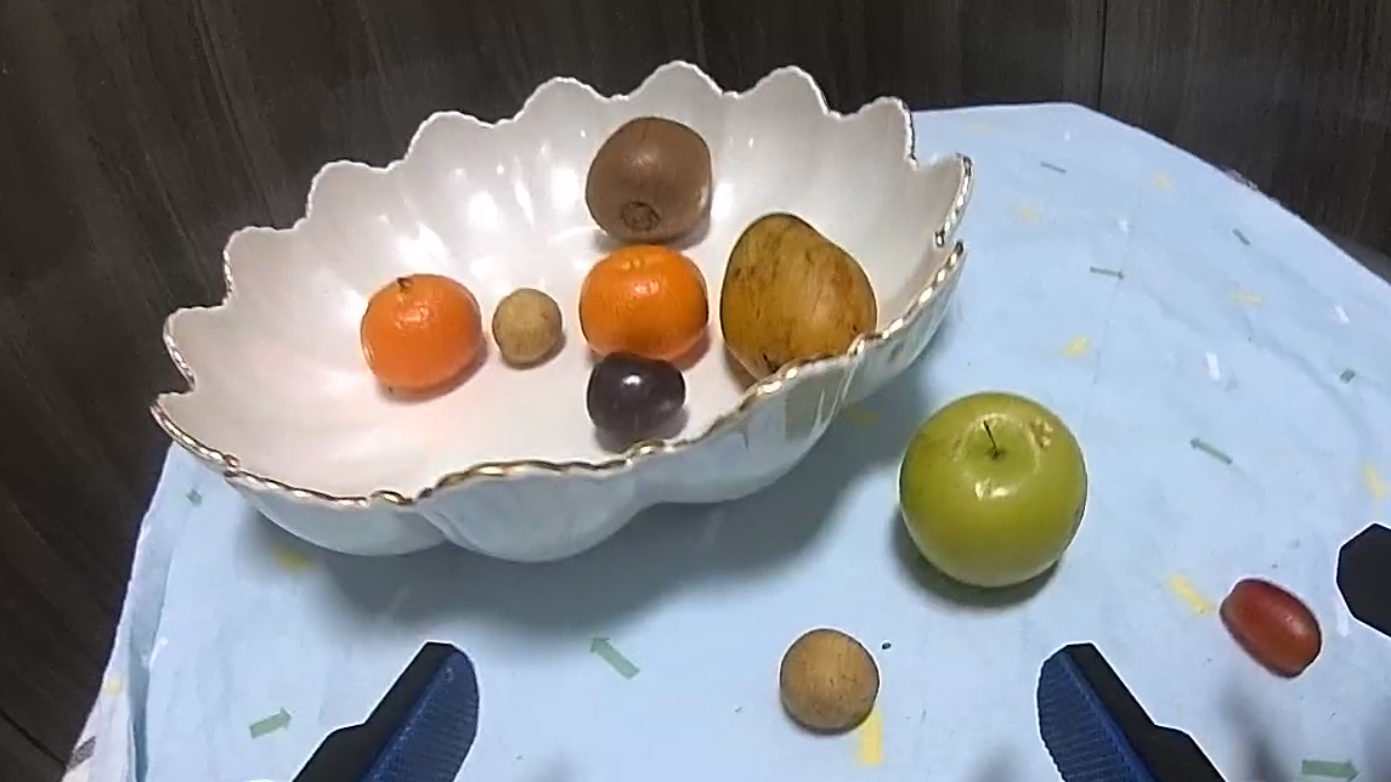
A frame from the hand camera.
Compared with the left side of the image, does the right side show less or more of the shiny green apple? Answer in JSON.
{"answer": "more"}
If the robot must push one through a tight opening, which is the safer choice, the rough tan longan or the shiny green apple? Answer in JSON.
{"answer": "the rough tan longan"}
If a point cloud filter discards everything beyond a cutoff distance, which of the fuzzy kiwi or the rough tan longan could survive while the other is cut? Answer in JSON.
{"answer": "the rough tan longan"}
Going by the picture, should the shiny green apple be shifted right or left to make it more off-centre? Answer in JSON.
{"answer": "right"}
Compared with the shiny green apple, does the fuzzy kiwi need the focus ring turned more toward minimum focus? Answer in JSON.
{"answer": "no"}
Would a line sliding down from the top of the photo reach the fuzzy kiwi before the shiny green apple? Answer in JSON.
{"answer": "yes"}
